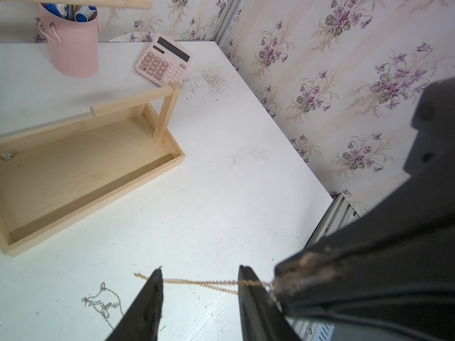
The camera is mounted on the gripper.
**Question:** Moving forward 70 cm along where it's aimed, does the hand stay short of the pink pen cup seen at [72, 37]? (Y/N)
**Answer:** N

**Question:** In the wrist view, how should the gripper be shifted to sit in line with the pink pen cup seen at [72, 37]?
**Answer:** left: 24.2 cm, then up: 13.1 cm

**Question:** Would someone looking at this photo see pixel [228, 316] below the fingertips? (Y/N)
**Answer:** Y

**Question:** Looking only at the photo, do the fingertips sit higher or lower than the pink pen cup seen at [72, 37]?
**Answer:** lower

